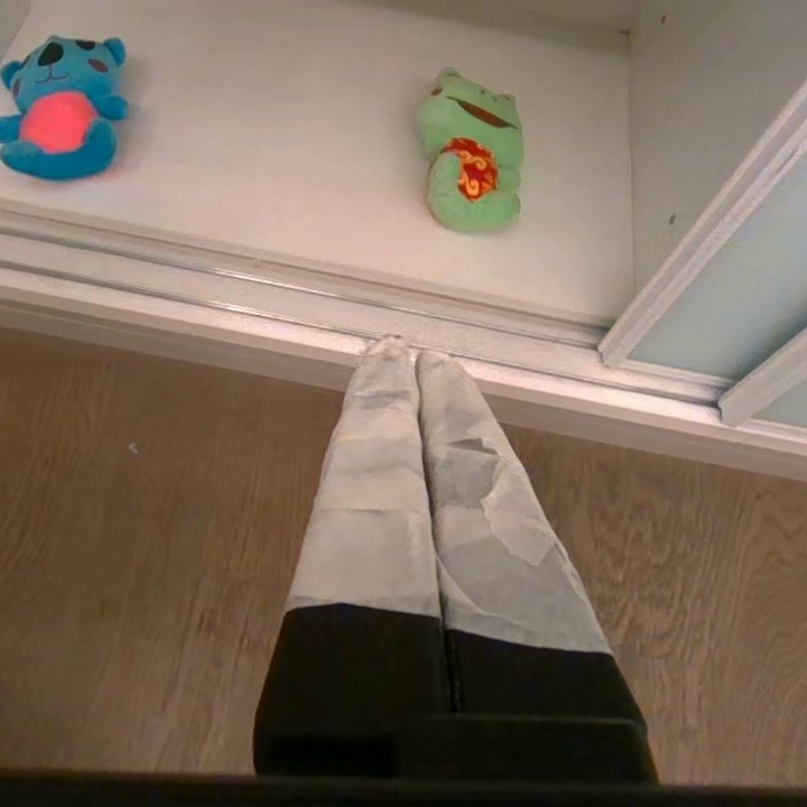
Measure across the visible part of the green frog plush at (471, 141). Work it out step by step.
Actual size ≈ 17.0 cm
Opposite edges: (463, 78), (483, 230)
Apparent size = √((483 − 463)² + (230 − 78)²) = 153 px
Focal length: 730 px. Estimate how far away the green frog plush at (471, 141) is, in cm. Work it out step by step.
Depth = focal length × actual size ÷ apparent size = 730 × 17.0 ÷ 153 = 81.1 cm
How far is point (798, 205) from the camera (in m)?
0.531
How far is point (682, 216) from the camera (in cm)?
69.5
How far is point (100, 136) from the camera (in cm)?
73.6
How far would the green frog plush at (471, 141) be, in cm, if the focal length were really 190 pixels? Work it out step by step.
Depth = focal length × actual size ÷ apparent size = 190 × 17.0 ÷ 153 = 21.1 cm
